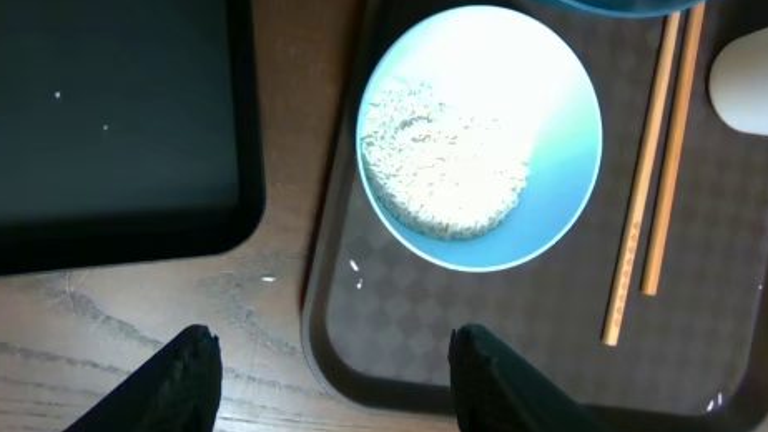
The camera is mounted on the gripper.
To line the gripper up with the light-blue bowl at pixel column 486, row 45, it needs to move 0.075 meters right.
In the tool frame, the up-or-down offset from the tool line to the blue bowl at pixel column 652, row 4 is 0.026 meters up.
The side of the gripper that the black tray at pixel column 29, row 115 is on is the left.
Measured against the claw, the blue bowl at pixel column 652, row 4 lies right.
